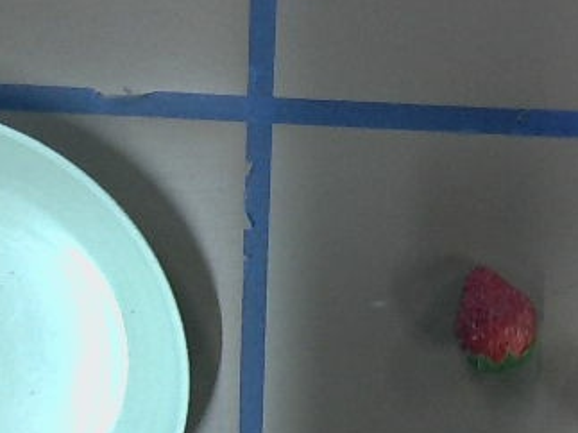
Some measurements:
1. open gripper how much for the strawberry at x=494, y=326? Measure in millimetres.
Something like 29 mm.
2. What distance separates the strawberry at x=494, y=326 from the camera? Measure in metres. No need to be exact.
I'd estimate 0.31 m.
